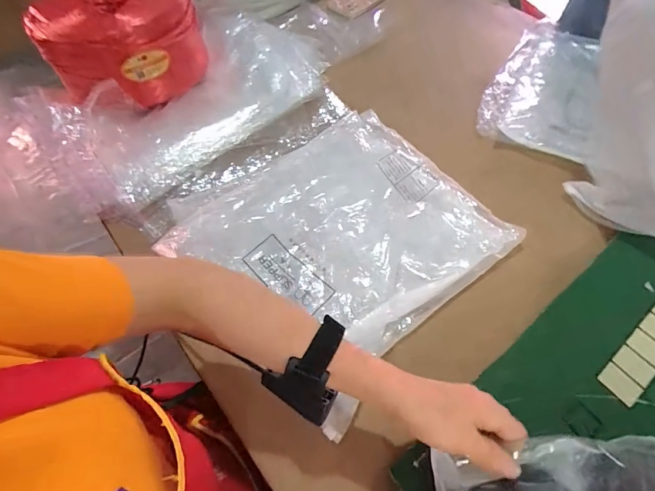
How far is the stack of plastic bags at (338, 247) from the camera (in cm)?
48.6
